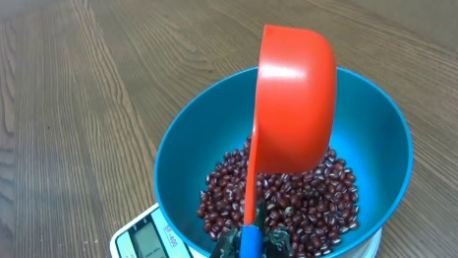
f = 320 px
Expressed in the hand's own frame, the displacement to the scoop @ (296, 82) is 12 millimeters to the right, 41 millimeters up and 35 millimeters forward.
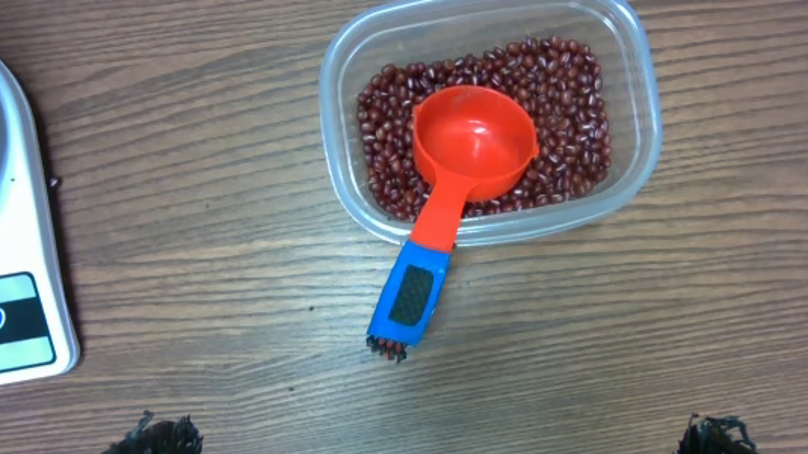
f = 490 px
Expressed in the hand's own frame, the displacement to the scoop @ (473, 133) is 16 millimeters to the right, 26 millimeters up and 211 millimeters forward.
